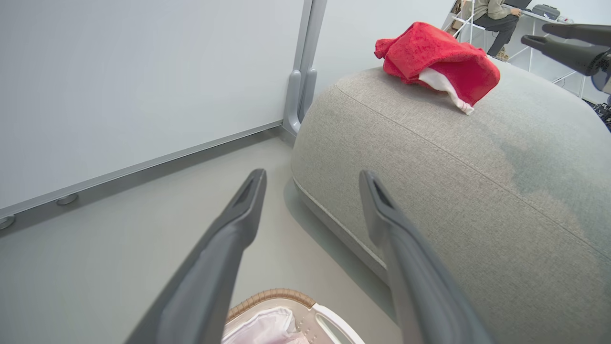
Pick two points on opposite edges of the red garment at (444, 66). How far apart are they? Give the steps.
Physical span ≈ 19.1 cm
Edge pixels: (386, 39), (491, 88)
Span in the image = sqrt((491 - 386)^2 + (88 - 39)^2) = 116 px
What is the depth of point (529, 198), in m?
0.259
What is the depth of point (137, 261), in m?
0.414
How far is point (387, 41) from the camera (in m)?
0.417
